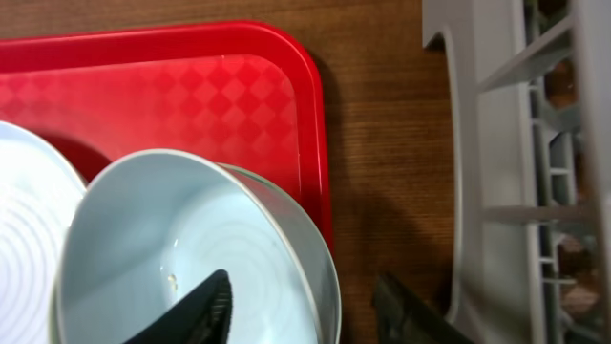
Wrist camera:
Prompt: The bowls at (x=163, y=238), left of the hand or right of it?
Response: left

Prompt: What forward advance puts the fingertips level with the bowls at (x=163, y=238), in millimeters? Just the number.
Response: 63

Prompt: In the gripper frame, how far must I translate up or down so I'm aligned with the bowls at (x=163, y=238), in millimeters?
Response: 30 down

